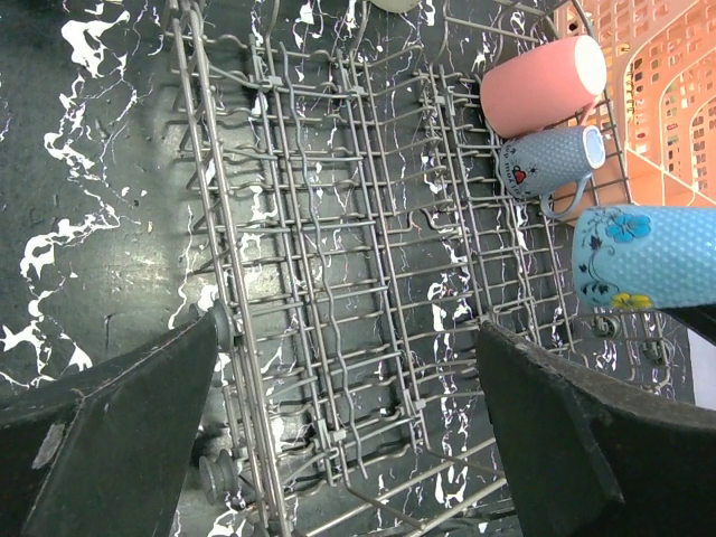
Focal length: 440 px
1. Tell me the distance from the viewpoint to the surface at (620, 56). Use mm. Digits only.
511
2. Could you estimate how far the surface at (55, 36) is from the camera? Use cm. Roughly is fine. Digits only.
29
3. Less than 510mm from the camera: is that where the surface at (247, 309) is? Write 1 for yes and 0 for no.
1
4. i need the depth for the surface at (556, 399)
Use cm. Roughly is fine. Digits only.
9
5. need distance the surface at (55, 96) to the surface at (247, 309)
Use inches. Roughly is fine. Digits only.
8
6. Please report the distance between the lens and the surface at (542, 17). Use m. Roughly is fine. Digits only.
0.59
